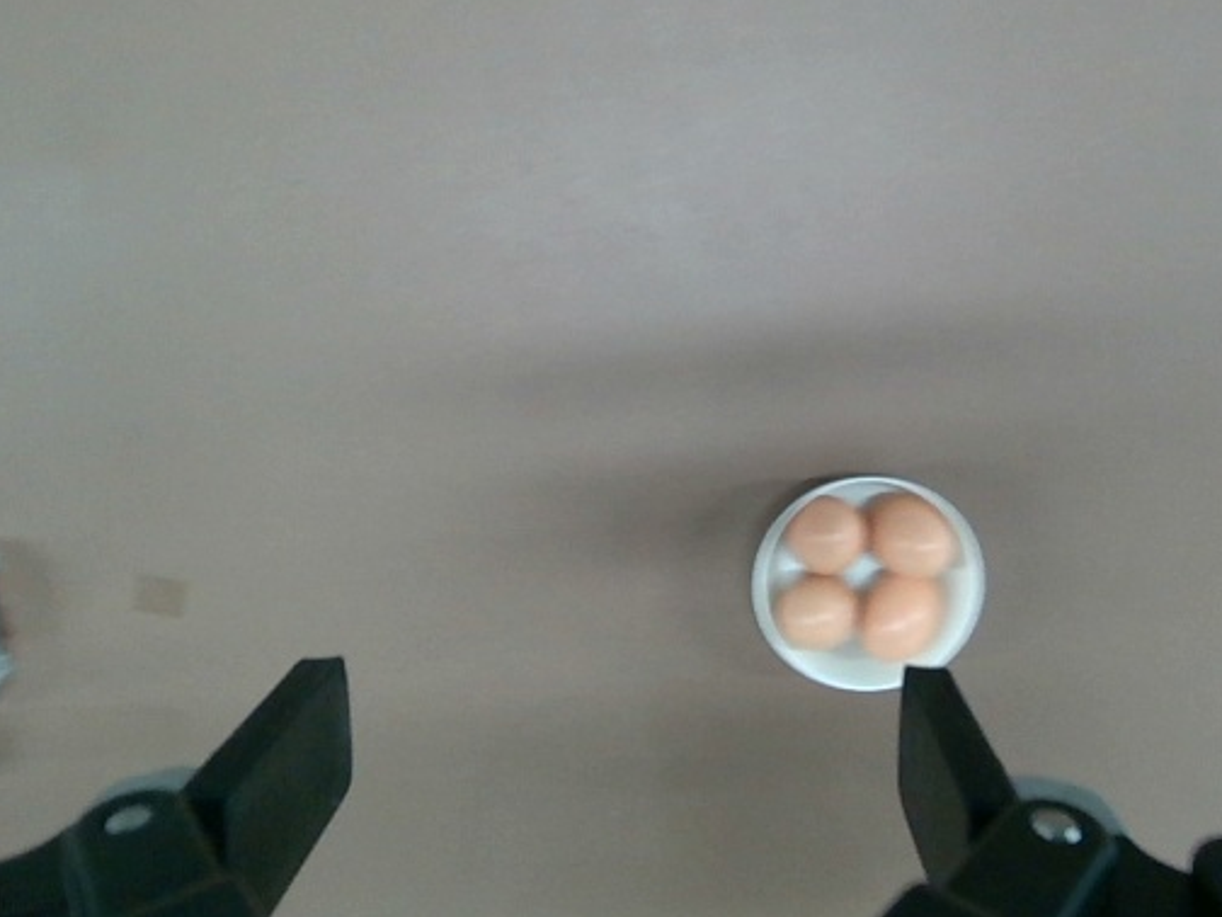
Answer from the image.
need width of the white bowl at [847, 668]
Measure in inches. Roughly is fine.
About 5in.

